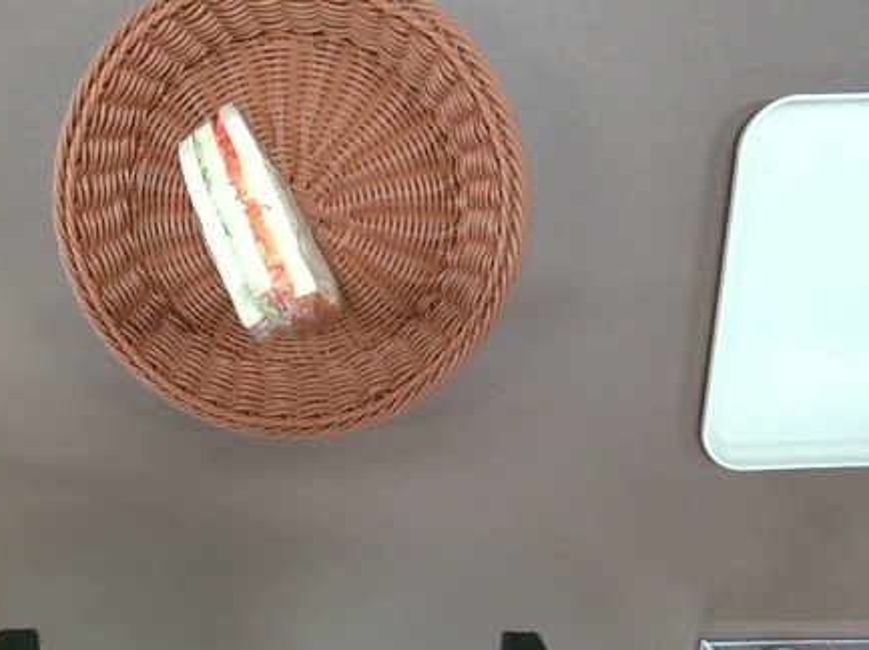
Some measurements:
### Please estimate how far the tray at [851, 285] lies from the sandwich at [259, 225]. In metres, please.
0.423

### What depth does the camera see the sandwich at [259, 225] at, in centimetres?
44.0

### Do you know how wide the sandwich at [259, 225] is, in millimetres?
57

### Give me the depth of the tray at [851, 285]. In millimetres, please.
548

